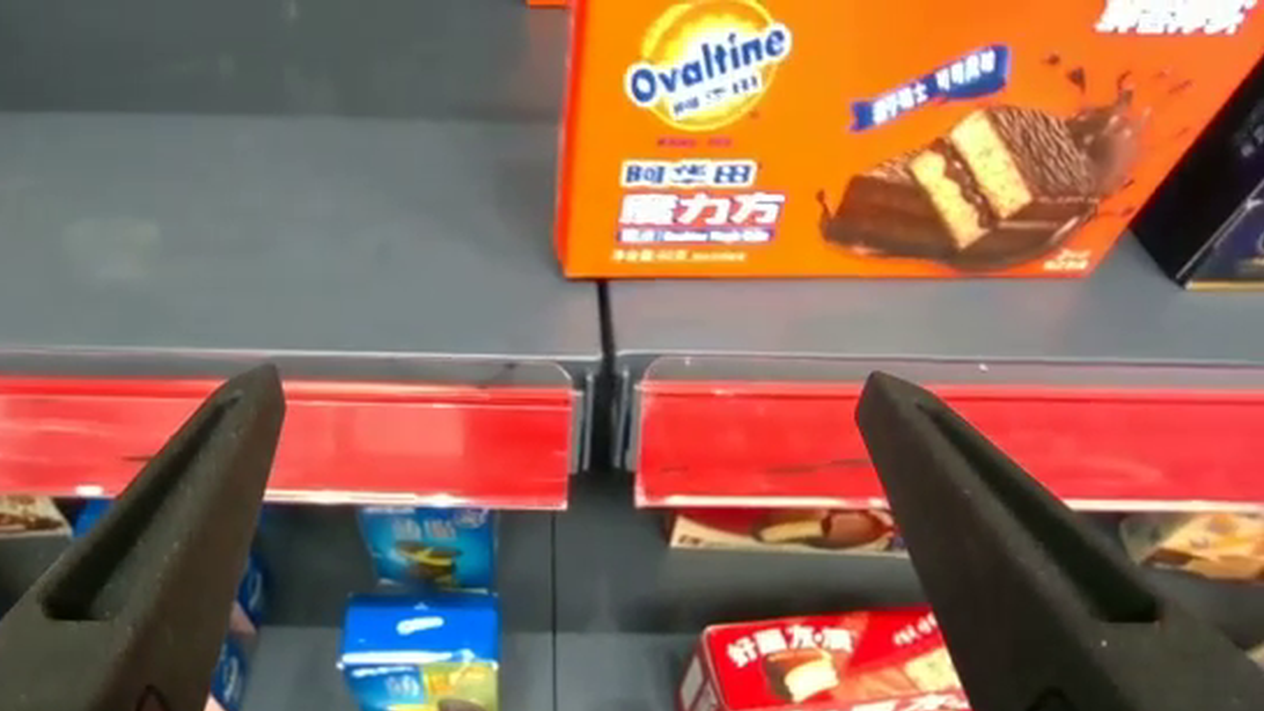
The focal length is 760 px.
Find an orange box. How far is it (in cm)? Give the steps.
Location: (873, 140)
Endpoints: (563, 138), (1198, 138)
Apparent span = 1198 - 563 = 635 px
Physical span ≈ 18.1 cm
Distance = focal length * physical span / apparent span = 760 * 18.1 / 635 = 21.7 cm
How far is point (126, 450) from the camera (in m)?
0.241
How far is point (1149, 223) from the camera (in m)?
0.265
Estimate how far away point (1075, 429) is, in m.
0.232
